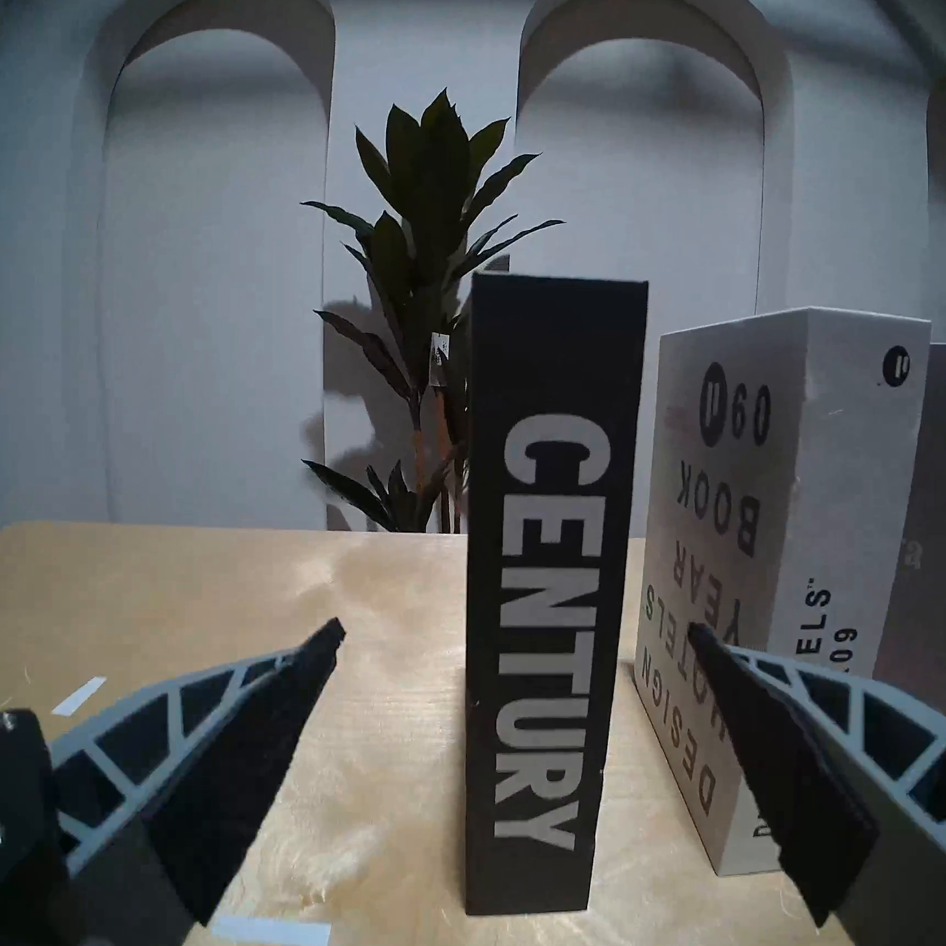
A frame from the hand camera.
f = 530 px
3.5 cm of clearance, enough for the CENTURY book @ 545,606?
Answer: no
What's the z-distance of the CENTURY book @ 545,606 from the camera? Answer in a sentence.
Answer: The CENTURY book @ 545,606 is at a depth of 156 mm.
